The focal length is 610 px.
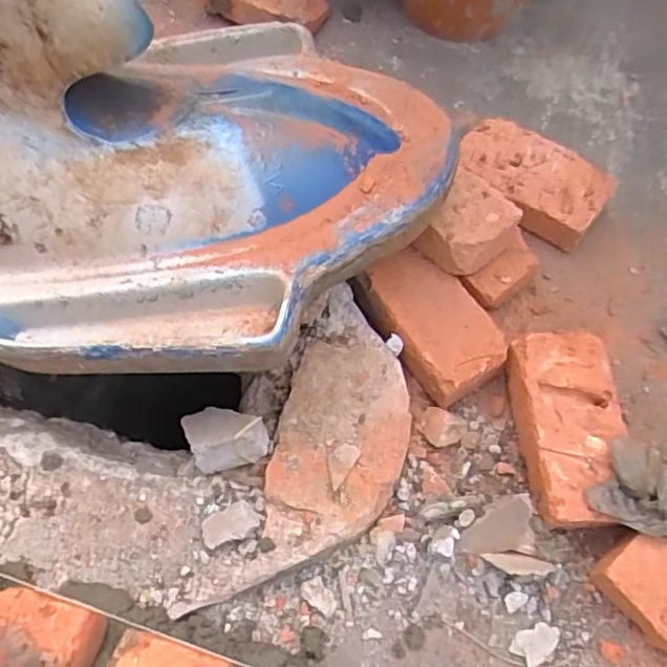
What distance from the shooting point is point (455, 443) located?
534mm

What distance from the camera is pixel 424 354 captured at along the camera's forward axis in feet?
1.74

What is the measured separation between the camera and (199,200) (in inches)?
18.24

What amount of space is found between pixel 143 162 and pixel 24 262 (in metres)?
0.12

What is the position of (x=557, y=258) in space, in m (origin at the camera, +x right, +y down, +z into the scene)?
(0.234, -0.078, 0.634)

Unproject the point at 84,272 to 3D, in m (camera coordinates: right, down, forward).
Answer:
(-0.195, -0.048, 0.477)

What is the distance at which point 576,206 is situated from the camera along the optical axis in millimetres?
609

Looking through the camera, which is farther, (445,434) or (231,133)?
(445,434)

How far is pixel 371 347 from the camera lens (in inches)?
21.01

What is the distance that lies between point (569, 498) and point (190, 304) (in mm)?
330

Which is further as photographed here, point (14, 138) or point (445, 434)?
point (445, 434)

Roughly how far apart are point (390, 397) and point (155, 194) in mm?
248

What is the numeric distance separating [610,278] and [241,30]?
464mm

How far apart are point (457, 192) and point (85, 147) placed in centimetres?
32.1

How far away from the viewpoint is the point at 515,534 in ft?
1.56

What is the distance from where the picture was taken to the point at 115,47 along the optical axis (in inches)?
16.44

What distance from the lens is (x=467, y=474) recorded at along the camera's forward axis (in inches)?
20.78

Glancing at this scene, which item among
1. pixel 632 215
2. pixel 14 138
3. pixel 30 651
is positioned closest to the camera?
pixel 30 651

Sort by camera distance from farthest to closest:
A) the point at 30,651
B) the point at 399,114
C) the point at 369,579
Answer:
1. the point at 399,114
2. the point at 369,579
3. the point at 30,651

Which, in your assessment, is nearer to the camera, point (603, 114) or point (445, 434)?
point (445, 434)

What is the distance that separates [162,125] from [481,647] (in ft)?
1.55

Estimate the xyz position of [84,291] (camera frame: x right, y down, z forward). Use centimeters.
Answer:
(-19.1, -3.3, 46.7)

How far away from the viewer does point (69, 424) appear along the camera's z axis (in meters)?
0.57
